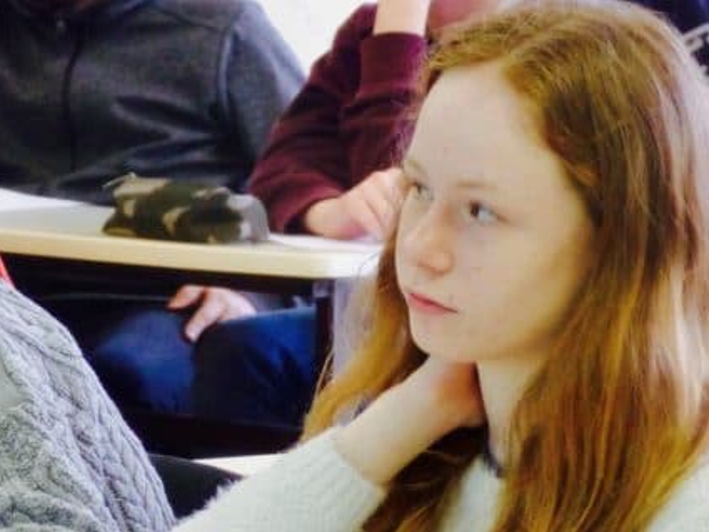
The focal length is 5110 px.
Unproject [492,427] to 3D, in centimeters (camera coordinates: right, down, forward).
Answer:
(9, 11, 337)

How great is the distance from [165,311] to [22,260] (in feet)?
2.03

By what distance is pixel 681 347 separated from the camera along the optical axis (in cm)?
325

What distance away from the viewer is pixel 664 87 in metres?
3.30

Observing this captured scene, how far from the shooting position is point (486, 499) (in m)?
3.36

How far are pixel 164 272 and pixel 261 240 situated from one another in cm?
13

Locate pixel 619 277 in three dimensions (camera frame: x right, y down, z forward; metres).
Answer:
(0.17, 0.01, 3.25)

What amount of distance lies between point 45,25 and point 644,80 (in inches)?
225

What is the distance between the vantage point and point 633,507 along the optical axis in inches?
123

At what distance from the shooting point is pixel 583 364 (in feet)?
10.6

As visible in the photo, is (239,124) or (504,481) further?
(239,124)

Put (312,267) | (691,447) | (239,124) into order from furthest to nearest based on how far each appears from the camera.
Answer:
(239,124), (312,267), (691,447)

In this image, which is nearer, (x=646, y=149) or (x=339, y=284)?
(x=646, y=149)

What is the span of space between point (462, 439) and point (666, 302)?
241mm

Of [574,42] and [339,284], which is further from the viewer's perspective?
[339,284]

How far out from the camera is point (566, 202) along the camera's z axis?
3.27 metres

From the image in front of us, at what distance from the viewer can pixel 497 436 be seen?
335 cm

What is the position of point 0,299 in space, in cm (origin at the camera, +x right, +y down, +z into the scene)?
(-27, 3, 386)

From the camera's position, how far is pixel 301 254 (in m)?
6.48

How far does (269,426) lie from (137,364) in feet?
2.44

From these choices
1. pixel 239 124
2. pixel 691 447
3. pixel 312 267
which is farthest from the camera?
pixel 239 124

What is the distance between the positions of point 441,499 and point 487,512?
0.07 m

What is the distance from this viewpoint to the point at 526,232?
325cm
